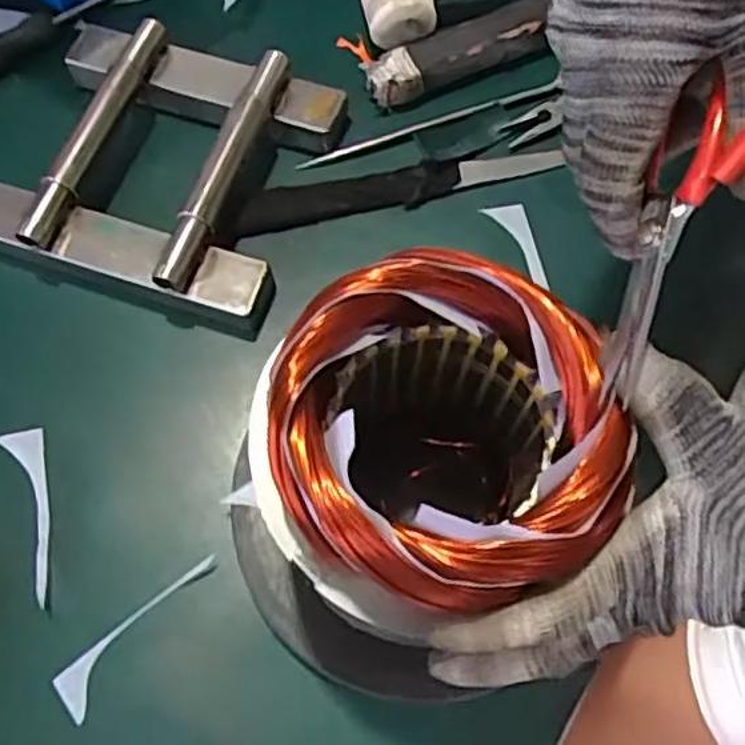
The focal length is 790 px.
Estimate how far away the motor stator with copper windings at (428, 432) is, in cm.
34.9
